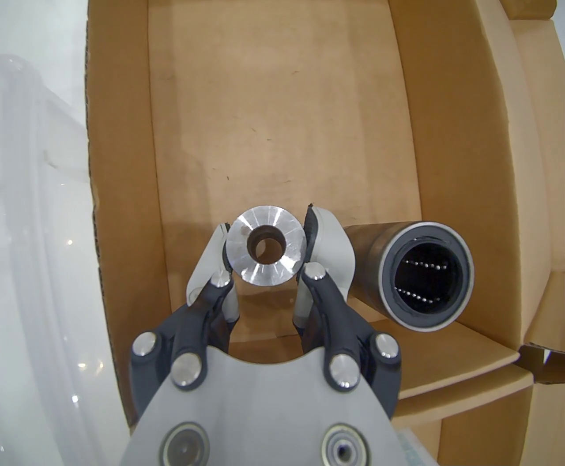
Check whether the camera can see a short silver metal bushing.
Yes
How far off is the spot at pixel <498, 174> from whoever took this picture? Roughly is fine. Spell it out.
Eleven centimetres
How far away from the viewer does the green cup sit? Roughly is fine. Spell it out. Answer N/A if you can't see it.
N/A
